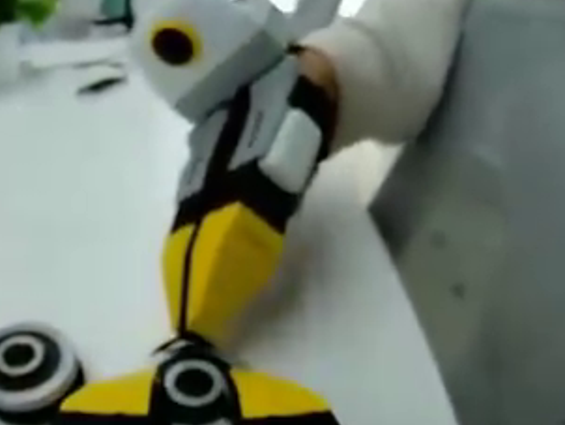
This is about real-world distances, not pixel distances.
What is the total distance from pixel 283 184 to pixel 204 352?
71 mm

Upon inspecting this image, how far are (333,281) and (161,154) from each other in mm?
211

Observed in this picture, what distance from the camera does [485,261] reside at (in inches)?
7.99

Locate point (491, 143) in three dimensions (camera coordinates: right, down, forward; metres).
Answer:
(0.132, -0.039, 0.221)

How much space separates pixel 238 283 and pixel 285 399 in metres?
0.059

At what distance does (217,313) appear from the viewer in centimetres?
14.0

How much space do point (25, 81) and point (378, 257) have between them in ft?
2.453

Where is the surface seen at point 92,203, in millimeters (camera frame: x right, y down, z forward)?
(-131, -6, 254)

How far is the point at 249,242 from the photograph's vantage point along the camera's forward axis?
14.6cm

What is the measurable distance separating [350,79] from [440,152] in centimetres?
8.5

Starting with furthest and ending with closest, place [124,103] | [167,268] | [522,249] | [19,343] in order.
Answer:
[124,103], [522,249], [167,268], [19,343]

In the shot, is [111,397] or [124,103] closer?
[111,397]

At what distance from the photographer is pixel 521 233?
184 millimetres

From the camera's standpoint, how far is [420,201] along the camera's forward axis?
268 mm

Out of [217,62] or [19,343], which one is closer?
[19,343]

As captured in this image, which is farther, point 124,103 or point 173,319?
point 124,103

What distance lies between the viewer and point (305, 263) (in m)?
0.226

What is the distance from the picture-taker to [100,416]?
7.3cm

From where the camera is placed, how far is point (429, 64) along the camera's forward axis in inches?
9.67

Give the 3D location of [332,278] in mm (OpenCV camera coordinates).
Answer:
(28, 35, 215)

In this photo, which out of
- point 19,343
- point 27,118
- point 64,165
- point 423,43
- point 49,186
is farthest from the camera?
point 27,118

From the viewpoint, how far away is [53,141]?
1.165 ft

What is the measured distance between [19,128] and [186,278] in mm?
382
